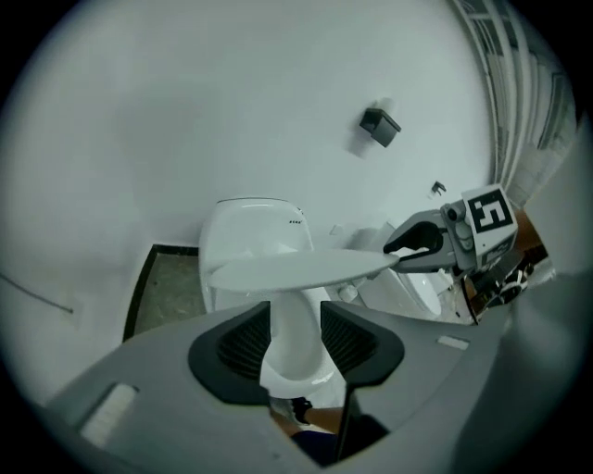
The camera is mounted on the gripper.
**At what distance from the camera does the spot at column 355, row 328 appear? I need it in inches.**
It's roughly 2.7 inches from the lens.

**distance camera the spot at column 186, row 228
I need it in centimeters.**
Around 69.1 centimeters.

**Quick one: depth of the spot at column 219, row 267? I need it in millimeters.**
Estimated at 396 millimeters.

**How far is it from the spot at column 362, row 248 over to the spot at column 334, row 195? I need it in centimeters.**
About 80.5 centimeters apart.

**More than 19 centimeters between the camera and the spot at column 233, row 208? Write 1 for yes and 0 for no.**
1

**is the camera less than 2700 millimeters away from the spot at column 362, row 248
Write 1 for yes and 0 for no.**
1

